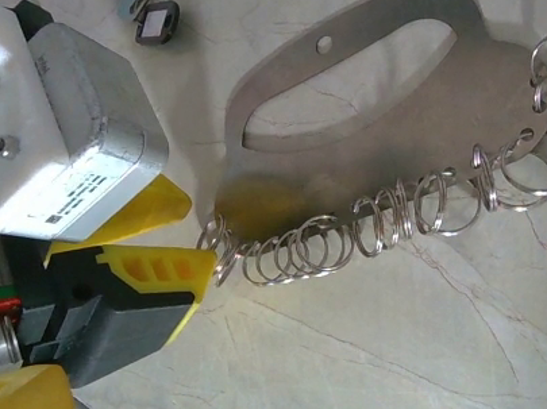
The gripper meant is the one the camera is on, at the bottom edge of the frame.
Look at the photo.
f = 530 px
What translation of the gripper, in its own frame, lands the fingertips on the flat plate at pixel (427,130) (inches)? 1.4 inches right, 0.3 inches up, 4.5 inches forward
